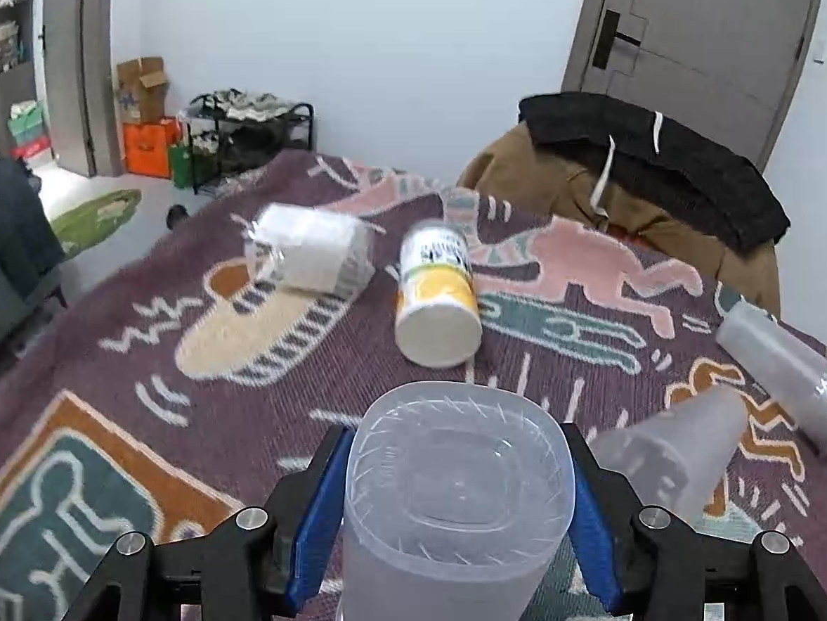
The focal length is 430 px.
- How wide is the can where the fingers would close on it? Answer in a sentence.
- The physical width of the can comes out to 6cm.
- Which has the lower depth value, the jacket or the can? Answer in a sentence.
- Looking at the jacket and the can, what sits nearer the lens is the can.
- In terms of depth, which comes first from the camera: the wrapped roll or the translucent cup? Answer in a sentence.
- Between the wrapped roll and the translucent cup, the one that comes first in depth is the translucent cup.
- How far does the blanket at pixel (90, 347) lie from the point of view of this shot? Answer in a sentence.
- Relative to the camera, the blanket sits at a depth of 26cm.
